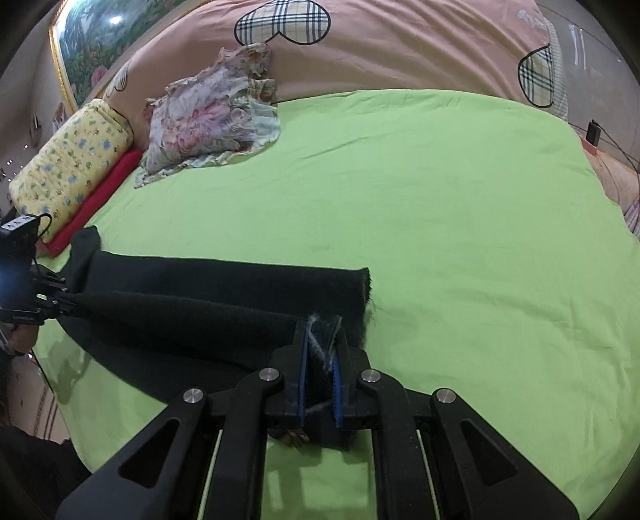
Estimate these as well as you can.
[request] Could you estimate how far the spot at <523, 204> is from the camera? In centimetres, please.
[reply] 17.8
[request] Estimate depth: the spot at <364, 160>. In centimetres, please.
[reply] 28.7
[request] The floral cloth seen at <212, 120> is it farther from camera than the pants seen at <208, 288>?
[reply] yes
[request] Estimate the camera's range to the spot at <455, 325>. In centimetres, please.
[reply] 13.3
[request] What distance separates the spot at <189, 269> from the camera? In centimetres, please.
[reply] 18.8
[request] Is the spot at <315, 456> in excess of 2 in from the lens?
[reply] yes
